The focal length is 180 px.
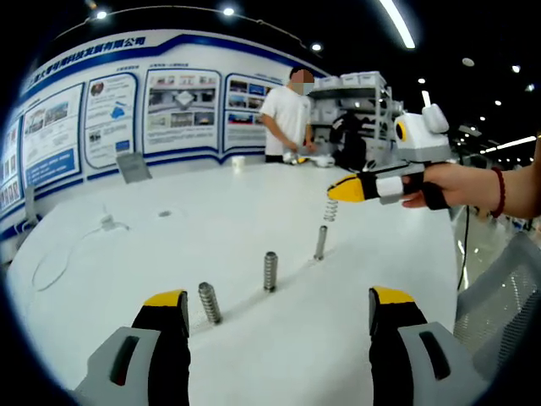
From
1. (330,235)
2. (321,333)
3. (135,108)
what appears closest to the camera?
(321,333)

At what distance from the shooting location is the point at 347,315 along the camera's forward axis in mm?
172

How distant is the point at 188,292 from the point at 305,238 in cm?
23.3

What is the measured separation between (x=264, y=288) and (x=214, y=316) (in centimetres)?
8.1

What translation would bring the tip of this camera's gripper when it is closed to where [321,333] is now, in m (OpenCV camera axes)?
(0.046, 0.077, 0.037)

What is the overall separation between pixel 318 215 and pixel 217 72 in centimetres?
229.1

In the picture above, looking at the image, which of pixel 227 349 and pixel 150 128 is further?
pixel 150 128

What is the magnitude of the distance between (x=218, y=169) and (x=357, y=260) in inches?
37.29

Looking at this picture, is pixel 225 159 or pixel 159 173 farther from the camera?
pixel 225 159

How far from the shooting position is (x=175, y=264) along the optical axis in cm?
24.4

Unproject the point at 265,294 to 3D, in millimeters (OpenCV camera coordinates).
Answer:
(-13, 111, 208)

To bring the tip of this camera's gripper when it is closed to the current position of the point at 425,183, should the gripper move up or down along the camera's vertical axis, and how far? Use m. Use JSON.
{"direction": "up", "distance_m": 0.089}

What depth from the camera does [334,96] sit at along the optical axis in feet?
7.892

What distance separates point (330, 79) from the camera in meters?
2.068

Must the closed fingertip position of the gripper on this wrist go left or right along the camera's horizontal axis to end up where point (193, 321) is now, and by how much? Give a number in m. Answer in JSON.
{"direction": "left", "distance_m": 0.096}

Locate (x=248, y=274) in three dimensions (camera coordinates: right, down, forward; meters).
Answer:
(-0.038, 0.096, 0.243)

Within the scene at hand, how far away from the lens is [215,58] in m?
1.600

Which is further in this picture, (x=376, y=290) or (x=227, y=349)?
(x=227, y=349)

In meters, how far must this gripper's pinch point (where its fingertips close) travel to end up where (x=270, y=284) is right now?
0.103

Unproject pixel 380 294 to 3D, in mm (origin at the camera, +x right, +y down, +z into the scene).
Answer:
(64, 53, 86)

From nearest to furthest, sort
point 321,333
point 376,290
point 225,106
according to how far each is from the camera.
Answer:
point 376,290, point 321,333, point 225,106

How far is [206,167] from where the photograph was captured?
2143 millimetres

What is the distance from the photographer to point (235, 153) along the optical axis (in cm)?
233.8

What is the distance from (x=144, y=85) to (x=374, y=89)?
270.0 centimetres

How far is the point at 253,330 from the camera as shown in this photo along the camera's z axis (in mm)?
157

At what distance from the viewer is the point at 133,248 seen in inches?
10.28

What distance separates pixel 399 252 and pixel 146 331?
0.391 meters
